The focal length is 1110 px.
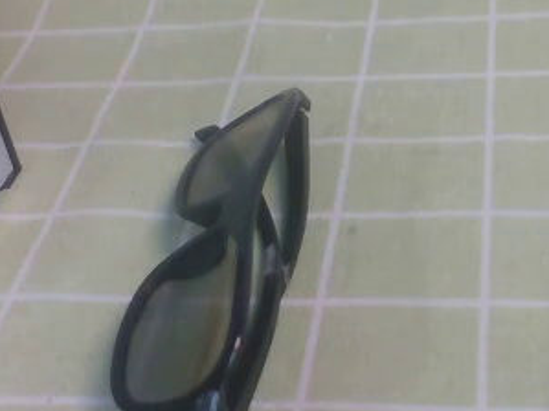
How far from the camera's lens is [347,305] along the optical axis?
0.347 m

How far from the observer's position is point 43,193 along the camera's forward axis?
0.416 m

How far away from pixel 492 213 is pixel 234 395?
120 millimetres

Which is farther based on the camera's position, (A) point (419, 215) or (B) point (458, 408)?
(A) point (419, 215)

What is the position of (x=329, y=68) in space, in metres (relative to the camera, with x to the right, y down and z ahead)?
(0.023, -0.056, 0.458)

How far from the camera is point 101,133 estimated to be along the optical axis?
443 millimetres

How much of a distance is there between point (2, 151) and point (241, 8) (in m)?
0.143

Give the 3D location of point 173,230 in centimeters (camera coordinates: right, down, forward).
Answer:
(-3.5, 0.9, 38.8)

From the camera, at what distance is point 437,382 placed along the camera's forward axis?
31.6 centimetres

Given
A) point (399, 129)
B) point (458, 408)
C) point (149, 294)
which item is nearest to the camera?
point (458, 408)

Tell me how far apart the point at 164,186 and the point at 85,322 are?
0.231ft

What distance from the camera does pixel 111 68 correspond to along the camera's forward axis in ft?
1.574

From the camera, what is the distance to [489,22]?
468mm

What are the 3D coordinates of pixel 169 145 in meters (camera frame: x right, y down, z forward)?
(-0.040, -0.023, 0.430)

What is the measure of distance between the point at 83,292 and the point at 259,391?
0.257 ft

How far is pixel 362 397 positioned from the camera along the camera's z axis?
316 millimetres

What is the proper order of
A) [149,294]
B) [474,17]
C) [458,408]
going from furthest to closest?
[474,17] → [149,294] → [458,408]

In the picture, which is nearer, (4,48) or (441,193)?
(441,193)

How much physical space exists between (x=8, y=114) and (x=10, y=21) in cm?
8.1

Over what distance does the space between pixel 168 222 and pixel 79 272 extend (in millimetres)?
35

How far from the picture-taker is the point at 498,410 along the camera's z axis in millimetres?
305

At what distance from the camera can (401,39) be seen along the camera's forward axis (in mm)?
468

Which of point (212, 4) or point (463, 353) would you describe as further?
point (212, 4)
